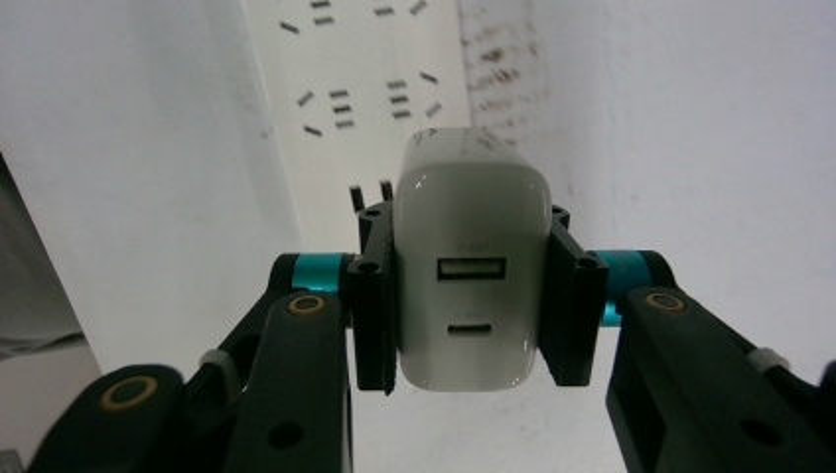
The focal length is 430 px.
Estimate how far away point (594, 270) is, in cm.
8.2
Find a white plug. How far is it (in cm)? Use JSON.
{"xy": [472, 211], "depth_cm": 8.8}
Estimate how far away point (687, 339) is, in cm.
6.5
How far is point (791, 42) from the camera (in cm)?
22.7
